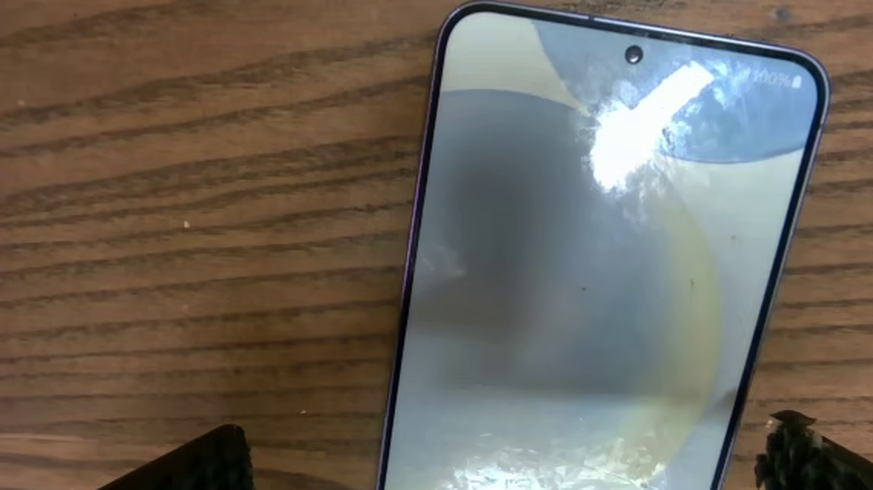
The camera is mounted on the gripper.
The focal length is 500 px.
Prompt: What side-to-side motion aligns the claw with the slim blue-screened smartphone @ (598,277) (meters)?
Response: 0.022 to the right

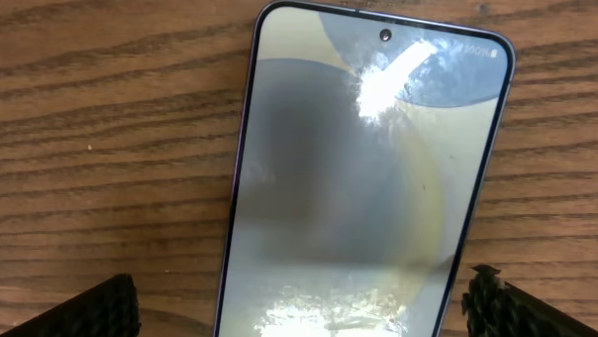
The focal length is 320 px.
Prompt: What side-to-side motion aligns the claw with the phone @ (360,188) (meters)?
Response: 0.022 to the right

